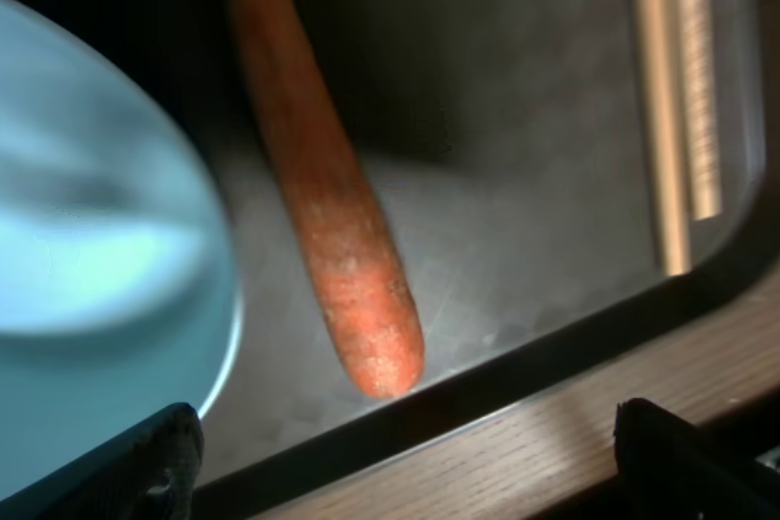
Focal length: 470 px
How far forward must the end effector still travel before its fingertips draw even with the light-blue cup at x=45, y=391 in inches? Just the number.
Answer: 1.6
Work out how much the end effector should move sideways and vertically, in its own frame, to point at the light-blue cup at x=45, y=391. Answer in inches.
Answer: 4.4 to the left; 1.1 down
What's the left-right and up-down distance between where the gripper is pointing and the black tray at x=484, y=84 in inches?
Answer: 0.9 to the right; 2.2 up
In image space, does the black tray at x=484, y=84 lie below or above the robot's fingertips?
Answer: above
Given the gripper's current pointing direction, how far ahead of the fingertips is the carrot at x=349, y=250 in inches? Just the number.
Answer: 1.7
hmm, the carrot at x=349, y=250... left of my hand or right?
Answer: left
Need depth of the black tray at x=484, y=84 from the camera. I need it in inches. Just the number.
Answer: 5.7
